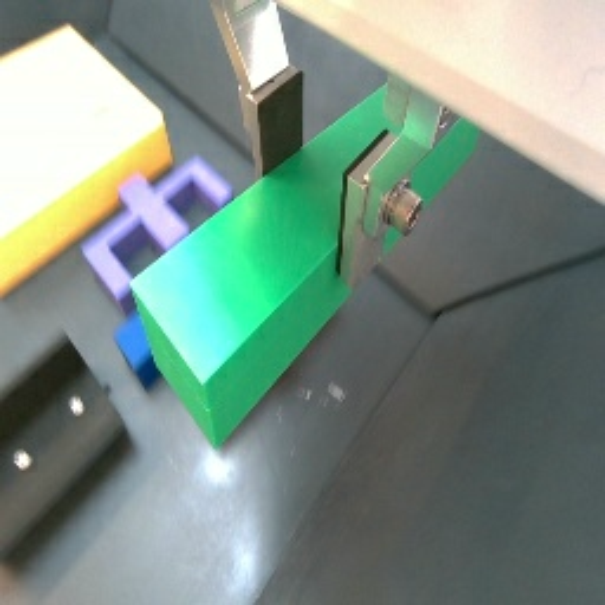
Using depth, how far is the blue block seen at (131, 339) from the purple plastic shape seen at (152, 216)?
12.4 cm

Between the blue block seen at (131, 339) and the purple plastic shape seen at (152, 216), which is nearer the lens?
The blue block

